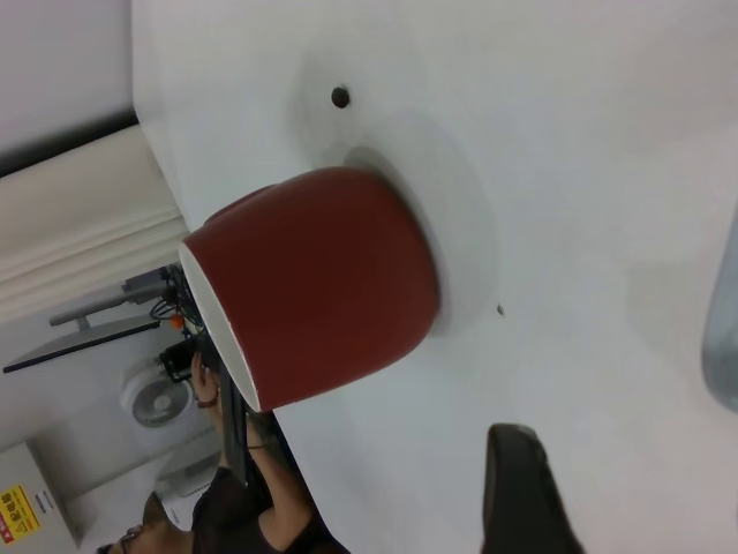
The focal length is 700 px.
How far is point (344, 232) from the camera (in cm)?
27.6
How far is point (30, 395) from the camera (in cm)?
292.0
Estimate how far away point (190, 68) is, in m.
0.53
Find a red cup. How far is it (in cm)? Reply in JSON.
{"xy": [311, 274], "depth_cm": 26.8}
